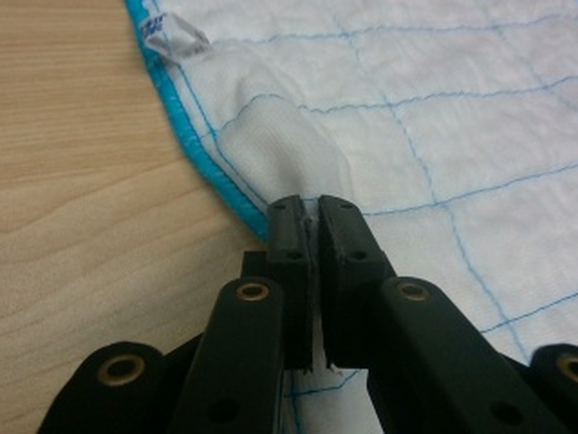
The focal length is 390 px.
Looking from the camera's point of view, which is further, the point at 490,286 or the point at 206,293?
the point at 490,286

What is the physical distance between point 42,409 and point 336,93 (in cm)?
14.3

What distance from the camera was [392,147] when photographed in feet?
0.501

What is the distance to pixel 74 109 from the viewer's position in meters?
0.130

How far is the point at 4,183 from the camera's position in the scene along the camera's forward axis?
11.2cm

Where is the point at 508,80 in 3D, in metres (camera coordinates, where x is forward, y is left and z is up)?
(0.192, -0.106, 0.066)

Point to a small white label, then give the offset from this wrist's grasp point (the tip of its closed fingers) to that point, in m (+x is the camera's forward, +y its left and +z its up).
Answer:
[176, 37], offset (0.034, 0.049, 0.075)

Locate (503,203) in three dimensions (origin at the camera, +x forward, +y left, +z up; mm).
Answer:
(151, -81, 5)

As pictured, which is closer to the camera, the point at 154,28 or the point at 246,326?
the point at 246,326

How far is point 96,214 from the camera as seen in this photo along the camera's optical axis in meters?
0.113

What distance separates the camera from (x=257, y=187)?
11.1 cm

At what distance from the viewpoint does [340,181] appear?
0.119 meters

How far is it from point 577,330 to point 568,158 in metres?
0.080

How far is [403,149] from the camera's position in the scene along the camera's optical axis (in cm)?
15.4

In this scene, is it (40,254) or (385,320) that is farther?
(40,254)

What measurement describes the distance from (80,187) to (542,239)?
16.0 centimetres

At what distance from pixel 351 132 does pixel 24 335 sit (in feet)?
0.405

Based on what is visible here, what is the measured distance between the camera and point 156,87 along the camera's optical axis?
14.3 centimetres
